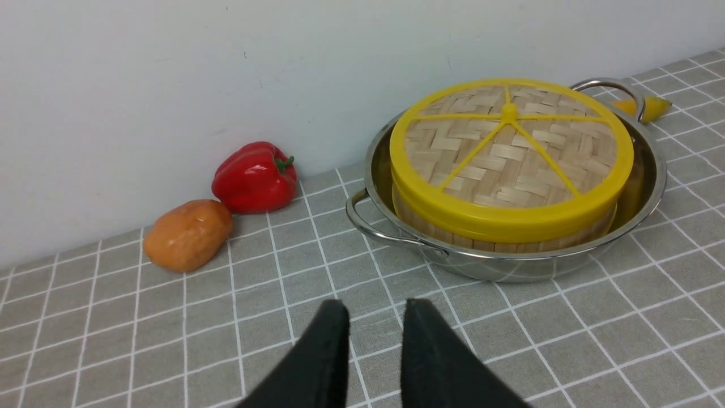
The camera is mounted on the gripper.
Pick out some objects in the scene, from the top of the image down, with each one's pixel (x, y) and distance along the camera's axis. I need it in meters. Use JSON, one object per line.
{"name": "yellow object", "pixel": [655, 106], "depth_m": 0.606}
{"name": "yellow object", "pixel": [506, 161], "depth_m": 0.439}
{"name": "red bell pepper", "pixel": [258, 177], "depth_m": 0.543}
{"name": "metal bowl with handles", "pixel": [634, 206], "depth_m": 0.439}
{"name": "brown potato", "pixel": [185, 238], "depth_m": 0.500}

